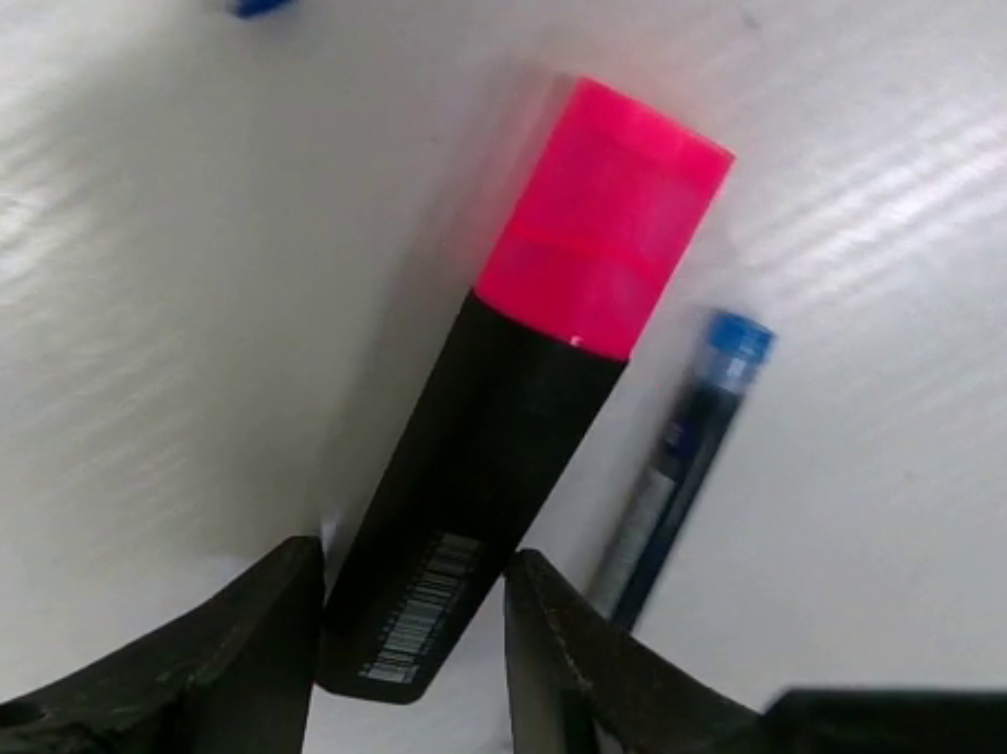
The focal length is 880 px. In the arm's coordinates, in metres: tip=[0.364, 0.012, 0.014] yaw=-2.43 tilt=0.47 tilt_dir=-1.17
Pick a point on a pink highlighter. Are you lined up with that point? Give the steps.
Pink highlighter: pixel (623, 187)
Spot straight below the gripper: (407, 561)
Offset right in the picture ≈ 0.028 m
Offset up in the picture ≈ 0.063 m
Picture right, in the arm's axes = (cos(yaw), sin(yaw)) = (cos(-2.43), sin(-2.43)) = (-0.757, -0.653)
Picture up, in the arm's axes = (-sin(yaw), cos(yaw)) = (0.653, -0.757)
Move = offset right × picture right + offset up × picture up = 0.028 × (-0.757, -0.653) + 0.063 × (0.653, -0.757) = (0.020, -0.066) m
New position = tip + move = (0.364, 0.012) + (0.020, -0.066) = (0.384, -0.054) m
Distance to move = √(0.020² + (-0.066)²) = 0.069 m
Lined up (within 0.02 m)? 0.069 ≥ 0.02, so no
